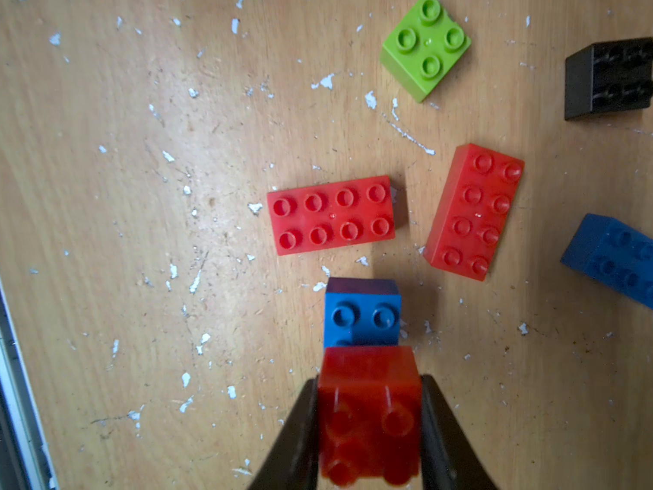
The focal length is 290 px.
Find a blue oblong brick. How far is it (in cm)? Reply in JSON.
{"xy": [361, 317], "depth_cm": 11.7}
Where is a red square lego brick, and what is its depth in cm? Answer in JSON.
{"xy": [369, 420], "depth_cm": 7.7}
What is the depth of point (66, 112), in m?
0.156
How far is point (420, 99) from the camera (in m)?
0.152
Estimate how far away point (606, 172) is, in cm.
16.9
